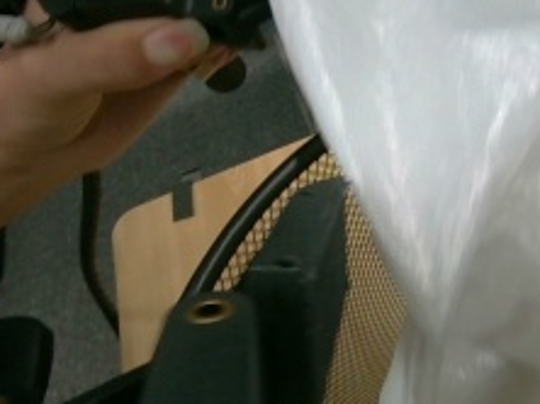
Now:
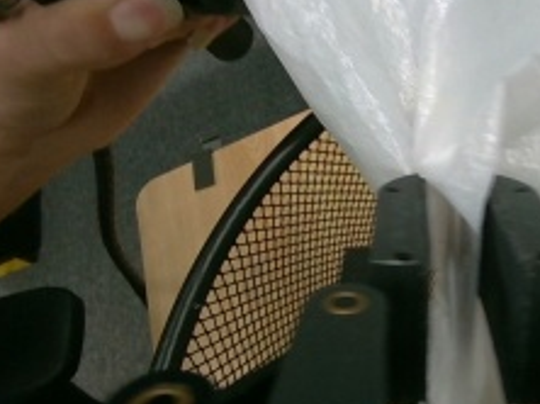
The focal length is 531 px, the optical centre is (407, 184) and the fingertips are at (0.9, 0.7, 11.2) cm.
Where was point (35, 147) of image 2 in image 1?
[37, 165]
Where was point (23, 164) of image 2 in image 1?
[21, 182]
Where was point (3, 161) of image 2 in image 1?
[3, 178]
